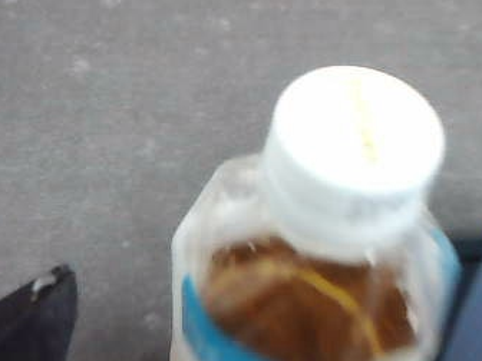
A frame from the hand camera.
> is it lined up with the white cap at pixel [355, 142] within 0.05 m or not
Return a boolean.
True
